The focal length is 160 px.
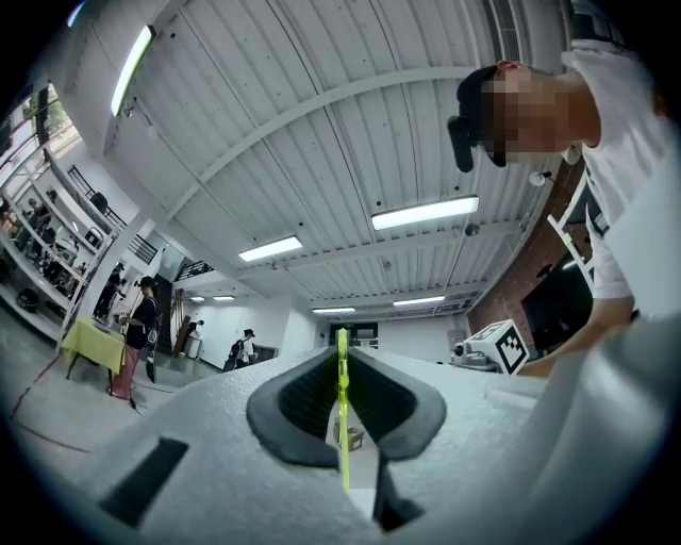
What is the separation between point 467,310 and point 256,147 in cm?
625.3

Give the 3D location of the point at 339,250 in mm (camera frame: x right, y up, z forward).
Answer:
(-8, 327, 2768)

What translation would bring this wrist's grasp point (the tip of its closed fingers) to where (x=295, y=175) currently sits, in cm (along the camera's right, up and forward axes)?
(-54.2, 117.3, 160.0)

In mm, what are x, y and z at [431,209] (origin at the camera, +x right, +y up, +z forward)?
(967, 642, 1520)

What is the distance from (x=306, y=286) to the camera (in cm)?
407.9

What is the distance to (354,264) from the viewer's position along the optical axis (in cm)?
317.2

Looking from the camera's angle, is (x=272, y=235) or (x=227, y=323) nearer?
(x=272, y=235)

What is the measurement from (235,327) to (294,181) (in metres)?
4.51

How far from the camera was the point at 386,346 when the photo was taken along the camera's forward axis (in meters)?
4.79

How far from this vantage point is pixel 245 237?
8.696ft

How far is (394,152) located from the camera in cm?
142.9

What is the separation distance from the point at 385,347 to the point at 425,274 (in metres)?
2.87

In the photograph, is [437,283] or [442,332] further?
[442,332]

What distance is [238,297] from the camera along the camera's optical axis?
4.74 m

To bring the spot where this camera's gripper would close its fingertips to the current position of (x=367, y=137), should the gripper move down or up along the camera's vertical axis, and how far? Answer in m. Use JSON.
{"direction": "up", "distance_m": 1.372}

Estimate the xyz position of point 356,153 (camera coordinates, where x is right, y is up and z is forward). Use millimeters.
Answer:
(175, 1224, 1482)

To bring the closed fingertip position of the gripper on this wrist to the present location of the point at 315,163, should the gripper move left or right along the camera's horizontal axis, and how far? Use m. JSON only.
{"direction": "left", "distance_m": 0.285}

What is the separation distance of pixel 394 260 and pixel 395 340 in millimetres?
3241

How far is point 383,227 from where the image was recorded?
1807mm

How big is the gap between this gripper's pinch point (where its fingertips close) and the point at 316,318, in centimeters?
515.6

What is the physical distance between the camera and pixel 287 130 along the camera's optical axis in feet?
4.21

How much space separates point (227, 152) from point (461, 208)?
100.67 inches

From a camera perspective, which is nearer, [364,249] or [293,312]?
[364,249]

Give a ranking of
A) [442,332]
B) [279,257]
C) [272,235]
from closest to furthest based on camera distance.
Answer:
[272,235] < [279,257] < [442,332]

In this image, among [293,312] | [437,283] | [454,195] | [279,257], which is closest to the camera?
[454,195]

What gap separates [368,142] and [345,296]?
369.2cm

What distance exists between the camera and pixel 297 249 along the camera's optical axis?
285.1cm
